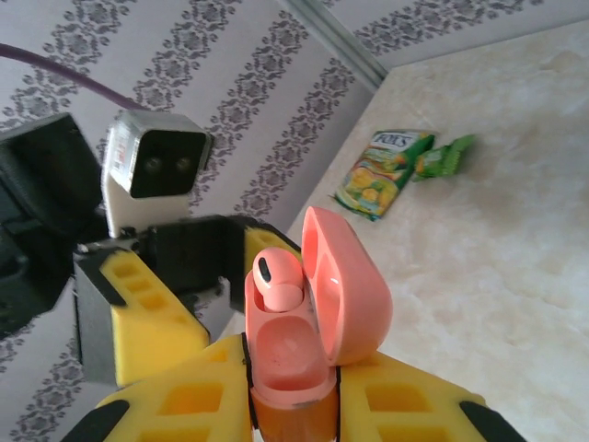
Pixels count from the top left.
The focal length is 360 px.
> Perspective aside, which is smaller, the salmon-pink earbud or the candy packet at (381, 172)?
The salmon-pink earbud.
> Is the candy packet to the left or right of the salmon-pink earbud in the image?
Right.
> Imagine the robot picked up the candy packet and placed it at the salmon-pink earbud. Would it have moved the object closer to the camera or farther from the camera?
Closer.
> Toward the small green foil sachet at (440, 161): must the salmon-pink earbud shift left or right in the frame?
Right.
